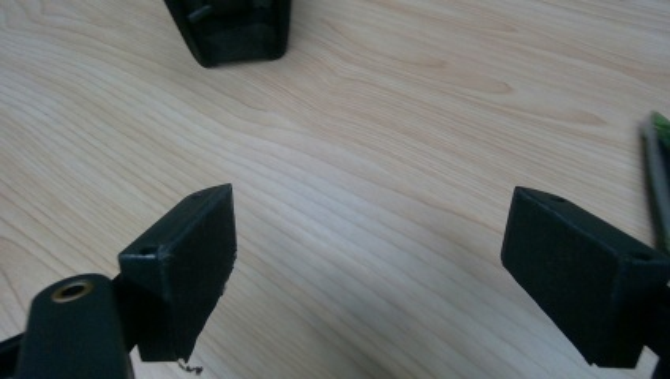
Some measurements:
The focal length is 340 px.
Compare the spot at (334, 232) with the spot at (127, 71): which one is closer to the camera? -> spot at (334, 232)
Does the spot at (522, 291) or the spot at (19, 231) sit farther from the camera? -> spot at (19, 231)
How far is the spot at (451, 123) from where the picture was taken? Use cm. Leave out the unit. -> 18.7
Depth ordering question: the spot at (46, 237) in front of the spot at (550, 86) relative to the camera? Reply YES or NO. -> YES
What distance separates the spot at (19, 231) from the spot at (522, 291)? Use cm. Leave out the unit. -> 22.0
